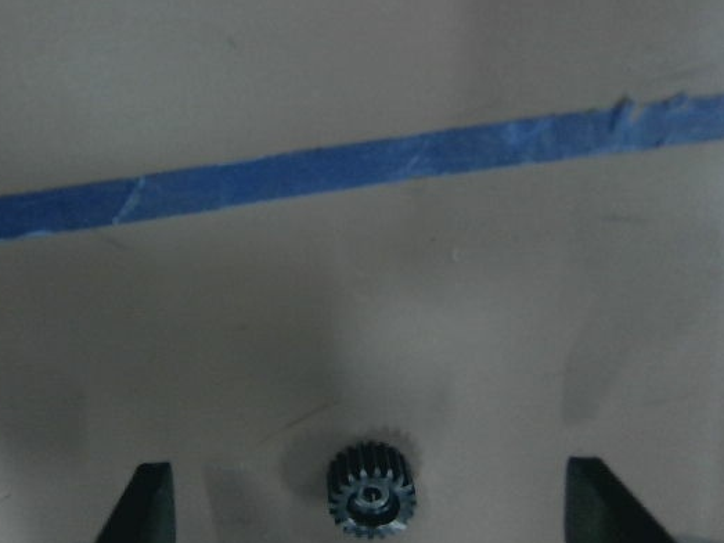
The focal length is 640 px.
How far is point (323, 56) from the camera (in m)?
0.131
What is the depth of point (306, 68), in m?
0.132
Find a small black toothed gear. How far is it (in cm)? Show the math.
Pixel: (371, 491)
Edges: (366, 442), (376, 537)
Size in the image = sqrt((376 - 366)**2 + (537 - 442)**2) = 96 px
Actual size ~ 2.4 cm
Depth = focal length * actual size / size in the image = 640 * 2.4 / 96 = 16.0 cm
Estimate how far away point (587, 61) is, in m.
0.133
